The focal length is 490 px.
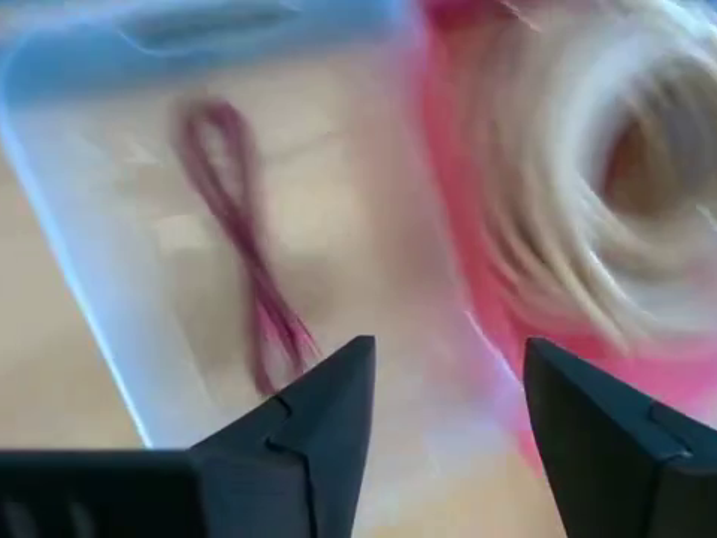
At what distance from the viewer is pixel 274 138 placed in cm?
24.4

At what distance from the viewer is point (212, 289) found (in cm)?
24.3

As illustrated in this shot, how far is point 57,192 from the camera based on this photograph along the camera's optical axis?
225 mm

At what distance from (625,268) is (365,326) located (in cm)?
13.4

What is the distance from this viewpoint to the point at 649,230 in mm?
218

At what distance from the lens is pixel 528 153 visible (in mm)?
184

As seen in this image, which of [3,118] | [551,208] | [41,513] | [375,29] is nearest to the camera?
[41,513]

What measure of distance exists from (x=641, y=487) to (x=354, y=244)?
0.208 m

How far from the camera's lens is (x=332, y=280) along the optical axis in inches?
10.14

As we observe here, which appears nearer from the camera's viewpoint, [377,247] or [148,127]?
[148,127]

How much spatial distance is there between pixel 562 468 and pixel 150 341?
0.206 m

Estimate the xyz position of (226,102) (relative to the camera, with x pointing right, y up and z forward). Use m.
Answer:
(-0.062, 0.079, 0.236)

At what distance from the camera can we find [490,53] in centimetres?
22.2

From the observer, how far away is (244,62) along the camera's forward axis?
0.234 meters

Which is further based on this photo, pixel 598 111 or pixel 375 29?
pixel 375 29

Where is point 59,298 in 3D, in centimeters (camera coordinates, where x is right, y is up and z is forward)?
(-13.4, -1.3, 22.9)

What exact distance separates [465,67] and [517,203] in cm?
8.9
